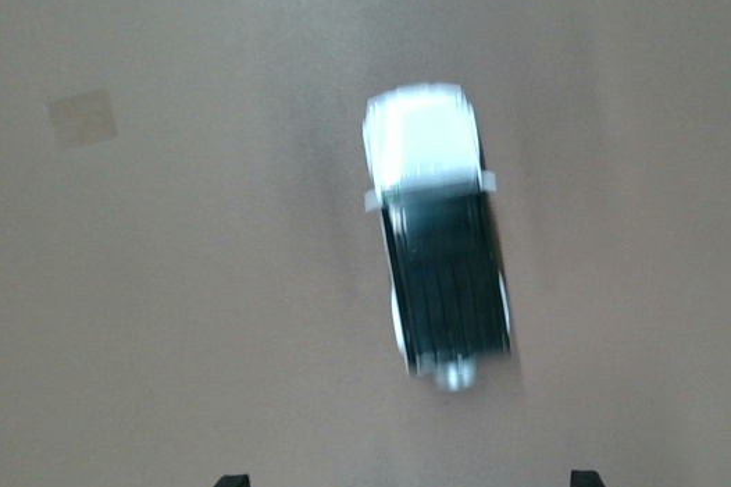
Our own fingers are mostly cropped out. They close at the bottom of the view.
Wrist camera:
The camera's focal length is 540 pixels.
Operator: Would the jeep at (439, 256) remain out ahead of the end effector after it moves 4.9 inches forward?
Robot: No
Operator: in my own camera frame should I move up or down so I'm pointing straight at the jeep at (439, 256)
Robot: Up
